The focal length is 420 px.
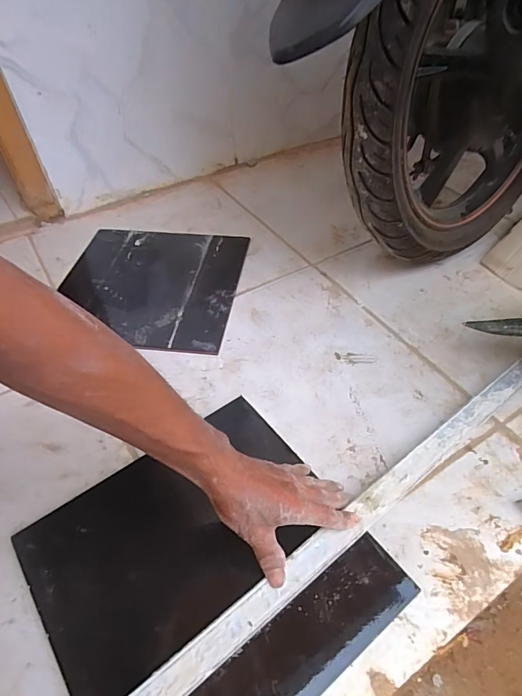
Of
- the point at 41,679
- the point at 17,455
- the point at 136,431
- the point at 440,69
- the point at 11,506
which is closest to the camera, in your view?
the point at 136,431

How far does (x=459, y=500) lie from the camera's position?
451 mm

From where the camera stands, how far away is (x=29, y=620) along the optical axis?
1.248 feet

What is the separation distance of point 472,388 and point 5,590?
58.8 cm

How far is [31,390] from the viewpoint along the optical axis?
10.41 inches

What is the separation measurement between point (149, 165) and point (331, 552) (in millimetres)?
829

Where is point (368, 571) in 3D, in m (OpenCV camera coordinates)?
(0.105, 0.219, 0.393)

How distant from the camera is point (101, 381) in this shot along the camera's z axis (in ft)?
0.876

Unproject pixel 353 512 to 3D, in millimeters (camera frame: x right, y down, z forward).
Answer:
(97, 171, 421)

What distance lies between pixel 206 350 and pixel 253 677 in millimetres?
395

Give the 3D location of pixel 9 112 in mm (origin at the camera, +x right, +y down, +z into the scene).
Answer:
(-411, -382, 728)

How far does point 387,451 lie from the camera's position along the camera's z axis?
1.614 feet

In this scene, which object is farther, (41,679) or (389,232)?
(389,232)

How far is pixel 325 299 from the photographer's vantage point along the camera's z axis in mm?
689

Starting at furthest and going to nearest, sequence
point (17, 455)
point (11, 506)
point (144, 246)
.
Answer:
point (144, 246)
point (17, 455)
point (11, 506)

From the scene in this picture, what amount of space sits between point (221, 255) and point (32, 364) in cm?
55.8

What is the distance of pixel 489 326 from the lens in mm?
535

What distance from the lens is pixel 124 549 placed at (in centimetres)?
41.9

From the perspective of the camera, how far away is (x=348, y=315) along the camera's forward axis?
66.4cm

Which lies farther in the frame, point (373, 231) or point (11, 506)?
point (373, 231)

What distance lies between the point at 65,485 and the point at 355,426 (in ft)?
1.149

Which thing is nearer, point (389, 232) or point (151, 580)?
point (151, 580)

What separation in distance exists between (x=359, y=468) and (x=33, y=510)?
1.205ft
